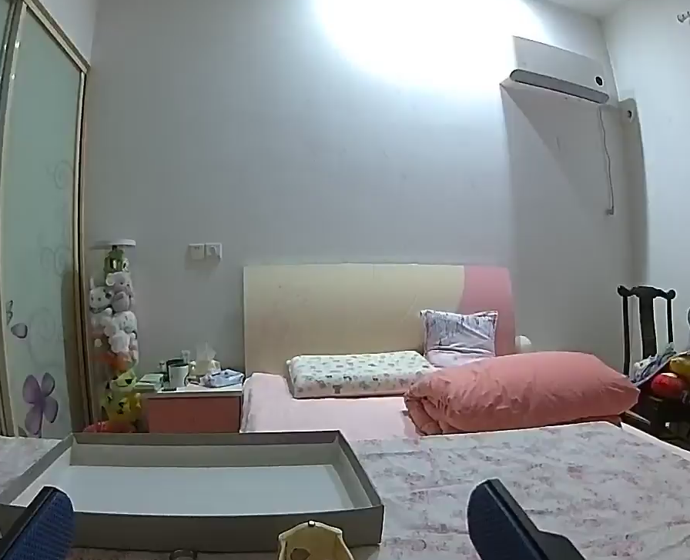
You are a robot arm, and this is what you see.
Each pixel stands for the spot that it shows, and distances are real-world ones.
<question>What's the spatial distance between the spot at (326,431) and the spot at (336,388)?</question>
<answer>Close to 1.46 m.</answer>
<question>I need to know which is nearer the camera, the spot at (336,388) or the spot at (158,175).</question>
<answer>Looks like the spot at (336,388).</answer>
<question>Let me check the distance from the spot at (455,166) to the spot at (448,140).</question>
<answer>Close to 0.16 m.</answer>
